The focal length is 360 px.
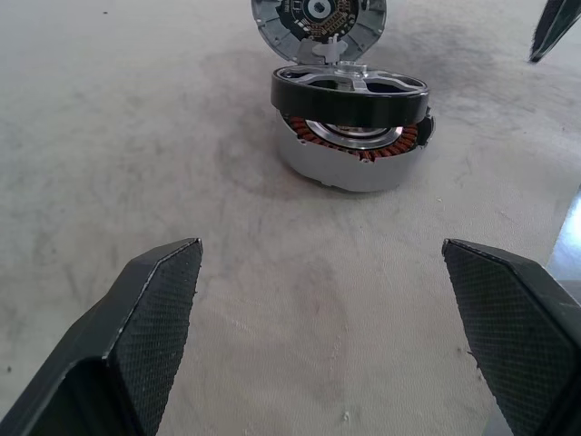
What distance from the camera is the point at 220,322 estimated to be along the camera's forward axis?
5.72 inches

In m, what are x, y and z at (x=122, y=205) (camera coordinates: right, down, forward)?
(-0.085, -0.007, 0.181)

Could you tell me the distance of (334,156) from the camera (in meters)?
0.18

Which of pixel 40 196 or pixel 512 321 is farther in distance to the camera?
pixel 40 196

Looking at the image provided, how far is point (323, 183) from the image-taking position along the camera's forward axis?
0.642 ft

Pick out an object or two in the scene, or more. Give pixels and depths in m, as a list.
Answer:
- motor housing (353, 154): 0.179 m
- spoked rotor (349, 94): 0.167 m

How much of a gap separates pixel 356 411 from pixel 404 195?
0.386 ft

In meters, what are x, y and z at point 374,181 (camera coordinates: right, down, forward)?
(0.044, -0.020, 0.187)

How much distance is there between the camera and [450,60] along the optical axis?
314mm

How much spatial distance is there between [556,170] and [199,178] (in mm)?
225

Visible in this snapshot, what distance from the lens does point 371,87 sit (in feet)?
0.67

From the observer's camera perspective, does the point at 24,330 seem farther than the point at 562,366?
Yes

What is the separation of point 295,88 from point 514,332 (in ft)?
0.47

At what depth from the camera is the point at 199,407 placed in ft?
0.41

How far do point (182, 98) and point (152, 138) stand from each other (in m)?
0.04

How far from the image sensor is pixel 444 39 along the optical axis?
340 mm

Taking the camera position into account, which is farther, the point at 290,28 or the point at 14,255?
the point at 290,28

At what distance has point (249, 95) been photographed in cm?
24.9
